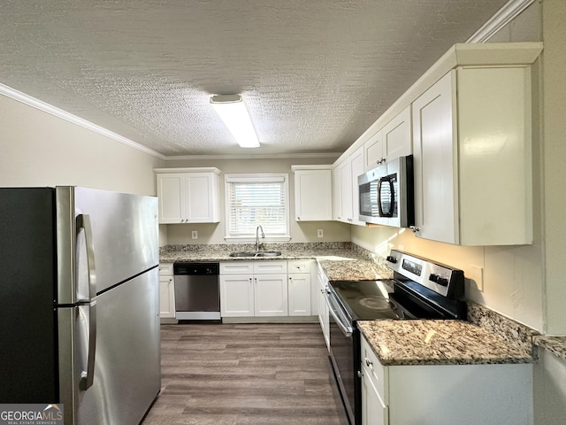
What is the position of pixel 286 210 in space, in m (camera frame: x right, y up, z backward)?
(0.05, 0.03, -4.28)

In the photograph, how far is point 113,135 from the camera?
9.88 ft

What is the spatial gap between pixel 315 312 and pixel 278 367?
1109 millimetres

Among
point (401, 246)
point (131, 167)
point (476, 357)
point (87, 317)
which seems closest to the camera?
point (476, 357)

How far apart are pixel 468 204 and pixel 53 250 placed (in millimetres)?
1912

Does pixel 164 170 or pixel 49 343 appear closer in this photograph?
pixel 49 343

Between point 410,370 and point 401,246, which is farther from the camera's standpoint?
point 401,246

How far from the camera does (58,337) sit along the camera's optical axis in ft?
4.42

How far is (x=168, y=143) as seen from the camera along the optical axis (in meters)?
3.53

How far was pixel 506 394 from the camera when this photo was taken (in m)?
1.17

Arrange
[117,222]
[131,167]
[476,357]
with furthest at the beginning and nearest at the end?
1. [131,167]
2. [117,222]
3. [476,357]

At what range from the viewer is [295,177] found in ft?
13.1

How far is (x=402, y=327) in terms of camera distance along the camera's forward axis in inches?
57.8

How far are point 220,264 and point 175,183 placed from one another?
1369mm

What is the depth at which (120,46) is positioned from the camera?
1.44 m

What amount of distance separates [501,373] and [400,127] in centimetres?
131

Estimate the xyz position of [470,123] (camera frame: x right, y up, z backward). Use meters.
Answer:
(0.77, 0.36, -1.13)

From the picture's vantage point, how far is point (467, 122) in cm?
113

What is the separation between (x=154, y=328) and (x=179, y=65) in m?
1.90

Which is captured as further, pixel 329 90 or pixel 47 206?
pixel 329 90

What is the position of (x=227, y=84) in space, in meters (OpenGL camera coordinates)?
(-0.38, 0.87, -1.87)

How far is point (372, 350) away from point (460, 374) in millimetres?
358

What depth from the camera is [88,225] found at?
1.37 metres
